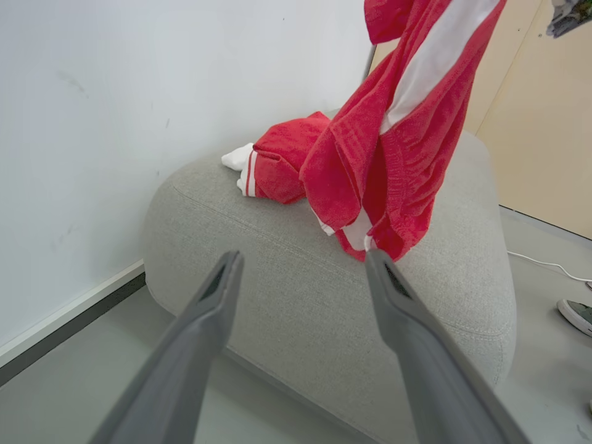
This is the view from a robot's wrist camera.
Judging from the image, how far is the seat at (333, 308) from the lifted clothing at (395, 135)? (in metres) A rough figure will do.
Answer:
0.21 m
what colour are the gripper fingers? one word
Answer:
grey
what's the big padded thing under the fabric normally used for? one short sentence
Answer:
it's normally used for sitting on.
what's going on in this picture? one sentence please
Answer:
some red and white fabric is hanging over and lying on a rounded grey padded seat next to a pale wall, with two dark gripper fingers in the foreground.
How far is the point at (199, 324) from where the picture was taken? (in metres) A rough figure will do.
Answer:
0.08 m
